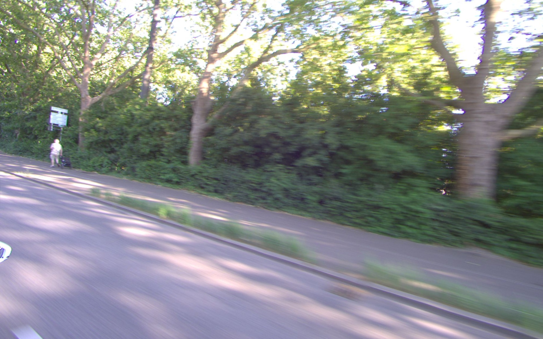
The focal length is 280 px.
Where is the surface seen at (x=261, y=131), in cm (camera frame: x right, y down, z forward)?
(-42, -161, 1024)

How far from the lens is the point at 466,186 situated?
7572 millimetres

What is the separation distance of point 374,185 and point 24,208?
9575mm

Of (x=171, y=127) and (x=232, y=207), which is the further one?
(x=171, y=127)

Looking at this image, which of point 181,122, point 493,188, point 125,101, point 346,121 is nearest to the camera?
point 493,188

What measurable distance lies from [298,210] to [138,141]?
10.8m

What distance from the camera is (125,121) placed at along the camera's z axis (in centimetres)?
1573

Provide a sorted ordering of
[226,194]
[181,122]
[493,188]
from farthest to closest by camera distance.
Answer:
[181,122]
[226,194]
[493,188]

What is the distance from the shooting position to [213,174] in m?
11.9

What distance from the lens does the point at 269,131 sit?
33.0 feet

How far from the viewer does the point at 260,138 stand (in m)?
11.1

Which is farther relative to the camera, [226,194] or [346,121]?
[226,194]

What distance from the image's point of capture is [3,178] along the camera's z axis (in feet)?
36.1

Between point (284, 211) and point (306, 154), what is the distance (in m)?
2.40

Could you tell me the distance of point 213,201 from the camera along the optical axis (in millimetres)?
10714

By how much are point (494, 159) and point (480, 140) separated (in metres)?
0.61

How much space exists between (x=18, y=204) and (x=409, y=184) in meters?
10.5

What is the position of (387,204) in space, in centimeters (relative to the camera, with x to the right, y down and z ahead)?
(341, 77, 827)

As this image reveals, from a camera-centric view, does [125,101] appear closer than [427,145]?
No

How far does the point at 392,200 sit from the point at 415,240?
1.30 meters

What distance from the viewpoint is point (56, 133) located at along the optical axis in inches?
864

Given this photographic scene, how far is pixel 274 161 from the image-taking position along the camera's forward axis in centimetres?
1140

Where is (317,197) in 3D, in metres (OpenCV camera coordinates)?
(1.57, 0.68, 9.77)
